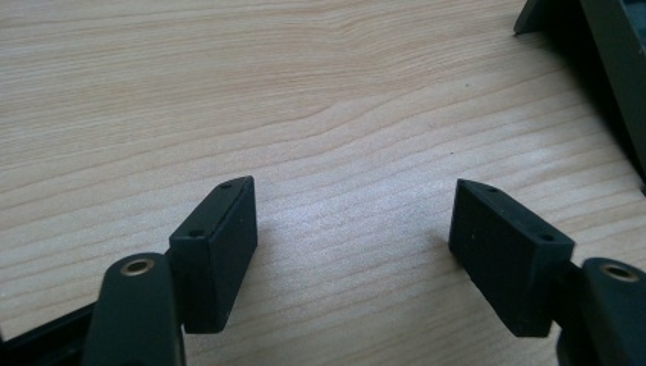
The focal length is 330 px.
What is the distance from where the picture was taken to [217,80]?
0.143 m

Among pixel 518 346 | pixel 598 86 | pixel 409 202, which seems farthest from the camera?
pixel 598 86

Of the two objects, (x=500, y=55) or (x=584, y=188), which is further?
(x=500, y=55)

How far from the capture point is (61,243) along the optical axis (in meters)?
0.106

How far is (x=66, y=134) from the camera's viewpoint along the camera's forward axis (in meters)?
0.127

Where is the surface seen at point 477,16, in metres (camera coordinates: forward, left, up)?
(0.167, -0.078, 0.085)

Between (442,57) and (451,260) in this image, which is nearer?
(451,260)

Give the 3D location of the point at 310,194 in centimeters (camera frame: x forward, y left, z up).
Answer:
(11.6, 0.5, -0.4)

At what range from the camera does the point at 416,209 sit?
0.114 m

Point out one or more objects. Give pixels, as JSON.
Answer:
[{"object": "wire basket", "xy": [610, 69]}]

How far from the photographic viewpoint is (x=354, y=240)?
0.356 ft

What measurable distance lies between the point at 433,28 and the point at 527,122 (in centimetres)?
6.6

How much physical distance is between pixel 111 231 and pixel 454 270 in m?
0.112

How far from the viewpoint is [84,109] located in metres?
0.133

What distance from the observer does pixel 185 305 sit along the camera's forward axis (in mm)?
69

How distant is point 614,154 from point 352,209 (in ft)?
0.340

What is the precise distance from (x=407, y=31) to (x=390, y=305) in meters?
0.128

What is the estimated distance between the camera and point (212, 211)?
0.246 feet
